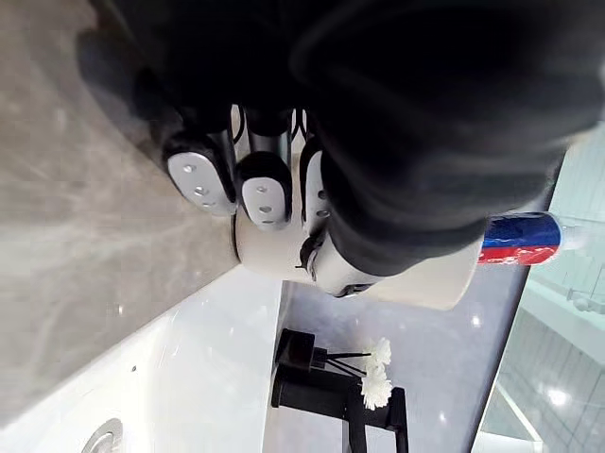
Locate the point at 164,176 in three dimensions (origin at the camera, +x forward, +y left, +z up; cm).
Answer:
(10.4, 5.4, 2.3)

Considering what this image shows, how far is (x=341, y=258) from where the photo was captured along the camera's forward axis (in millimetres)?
95

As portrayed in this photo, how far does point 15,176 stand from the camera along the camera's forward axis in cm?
6.2

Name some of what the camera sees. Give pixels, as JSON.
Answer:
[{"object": "mug", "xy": [425, 277]}]

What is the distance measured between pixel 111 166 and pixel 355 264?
7.8 centimetres

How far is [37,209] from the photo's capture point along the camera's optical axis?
0.068 m

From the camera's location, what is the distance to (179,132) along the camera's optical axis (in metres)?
0.091

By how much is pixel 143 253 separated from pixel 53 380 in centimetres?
4.8

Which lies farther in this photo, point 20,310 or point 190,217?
point 190,217

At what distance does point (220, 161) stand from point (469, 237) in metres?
0.078

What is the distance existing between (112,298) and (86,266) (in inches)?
0.75

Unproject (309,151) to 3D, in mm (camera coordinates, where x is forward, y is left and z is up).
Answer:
(82, 1, 25)

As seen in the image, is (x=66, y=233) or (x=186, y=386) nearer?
(x=66, y=233)

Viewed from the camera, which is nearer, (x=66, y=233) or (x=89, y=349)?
(x=66, y=233)

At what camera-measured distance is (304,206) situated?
0.350 feet

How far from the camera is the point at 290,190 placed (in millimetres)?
103

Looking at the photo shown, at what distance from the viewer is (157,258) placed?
0.387 feet

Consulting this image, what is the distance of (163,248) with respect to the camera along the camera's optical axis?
119 mm
